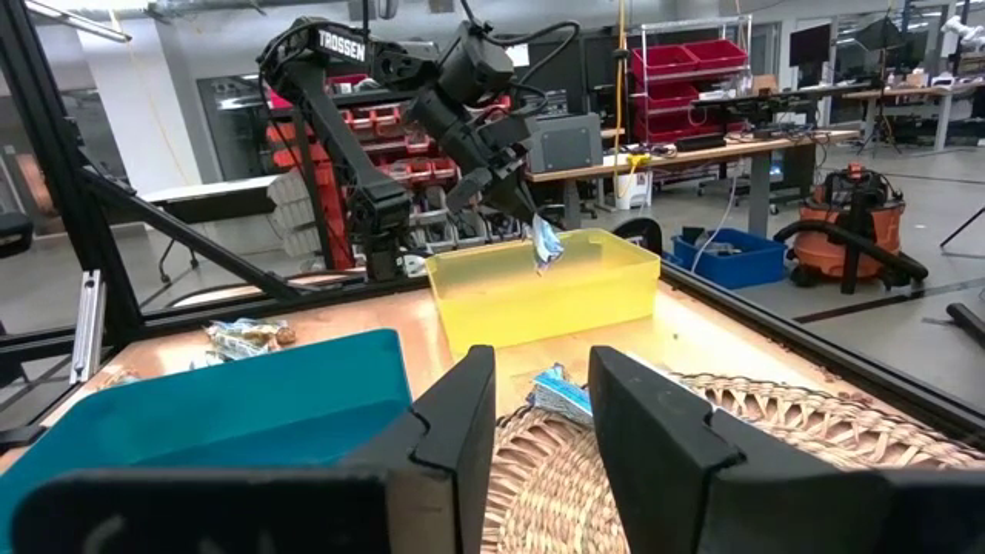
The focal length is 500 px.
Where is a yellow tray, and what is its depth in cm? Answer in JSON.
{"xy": [508, 307], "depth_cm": 52.2}
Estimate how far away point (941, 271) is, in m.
2.716
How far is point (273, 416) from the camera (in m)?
0.435
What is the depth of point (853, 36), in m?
4.452
